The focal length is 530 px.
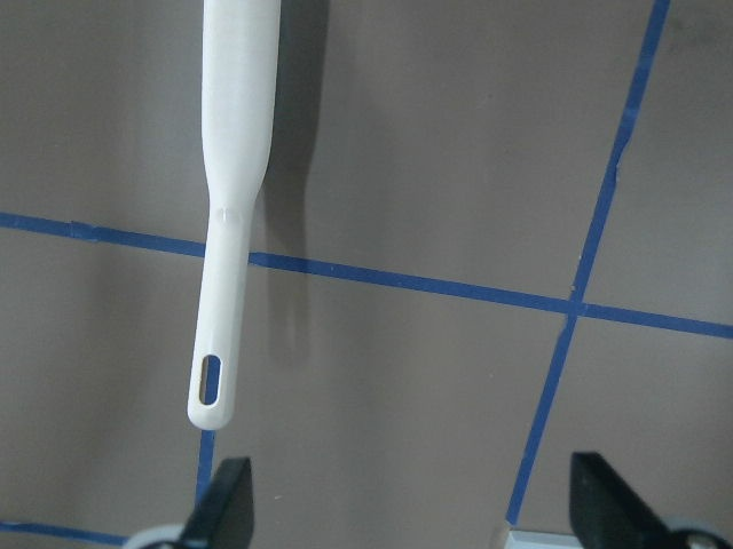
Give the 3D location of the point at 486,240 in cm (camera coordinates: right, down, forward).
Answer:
(8.1, -2.4, 36.4)

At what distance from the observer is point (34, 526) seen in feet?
1.36

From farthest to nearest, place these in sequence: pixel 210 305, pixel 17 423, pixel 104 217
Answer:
pixel 17 423 → pixel 104 217 → pixel 210 305

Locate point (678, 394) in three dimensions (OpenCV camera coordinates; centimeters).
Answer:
(23.5, 8.9, 40.1)

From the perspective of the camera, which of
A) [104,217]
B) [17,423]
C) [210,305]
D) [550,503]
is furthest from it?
[550,503]

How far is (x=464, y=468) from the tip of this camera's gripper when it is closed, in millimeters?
275

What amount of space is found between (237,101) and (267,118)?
18mm

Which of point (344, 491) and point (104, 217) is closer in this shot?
point (104, 217)

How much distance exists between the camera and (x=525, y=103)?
341mm

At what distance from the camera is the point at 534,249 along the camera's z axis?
36.7cm

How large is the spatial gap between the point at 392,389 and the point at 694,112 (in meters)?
0.28

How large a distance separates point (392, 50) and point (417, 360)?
21.1 cm

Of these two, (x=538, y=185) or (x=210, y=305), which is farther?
(x=538, y=185)

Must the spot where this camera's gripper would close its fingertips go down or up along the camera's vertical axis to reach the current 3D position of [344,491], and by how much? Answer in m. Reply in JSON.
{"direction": "down", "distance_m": 0.110}

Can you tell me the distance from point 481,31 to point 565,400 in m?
0.27

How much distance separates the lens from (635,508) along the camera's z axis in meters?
0.12

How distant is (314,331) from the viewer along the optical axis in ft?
1.24

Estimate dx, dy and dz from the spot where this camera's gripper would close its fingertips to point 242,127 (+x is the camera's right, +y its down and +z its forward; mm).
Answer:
(-79, -137, 122)

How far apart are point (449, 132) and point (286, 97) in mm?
106

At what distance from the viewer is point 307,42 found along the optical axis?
327 millimetres

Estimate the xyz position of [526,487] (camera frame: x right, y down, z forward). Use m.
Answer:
(0.125, 0.167, 0.419)

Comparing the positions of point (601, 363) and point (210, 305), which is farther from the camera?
point (601, 363)

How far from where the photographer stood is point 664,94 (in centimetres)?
34.2

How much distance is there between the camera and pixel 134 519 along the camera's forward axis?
0.41 meters

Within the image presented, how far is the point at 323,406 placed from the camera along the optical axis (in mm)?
394

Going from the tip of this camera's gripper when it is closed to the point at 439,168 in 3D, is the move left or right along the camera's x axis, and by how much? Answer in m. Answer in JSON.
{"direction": "right", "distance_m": 0.035}

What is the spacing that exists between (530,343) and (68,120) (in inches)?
13.55
